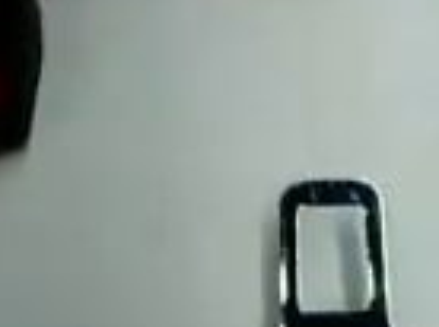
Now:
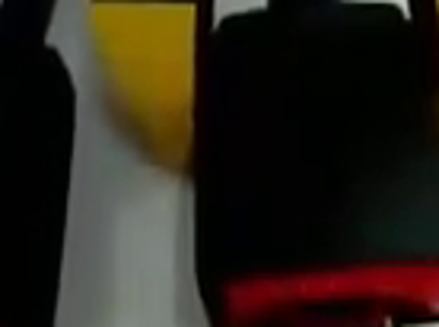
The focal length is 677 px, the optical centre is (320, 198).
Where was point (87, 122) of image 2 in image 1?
out of view
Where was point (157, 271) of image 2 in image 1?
out of view
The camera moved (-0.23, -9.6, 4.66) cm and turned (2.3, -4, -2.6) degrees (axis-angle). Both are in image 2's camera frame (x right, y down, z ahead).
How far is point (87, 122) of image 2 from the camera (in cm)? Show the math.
Match in image 1: out of view, so can't triangulate
Estimated depth ~ 17.0 cm
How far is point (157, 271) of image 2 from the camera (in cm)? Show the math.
Match in image 1: out of view, so can't triangulate
Estimated depth ~ 15.3 cm
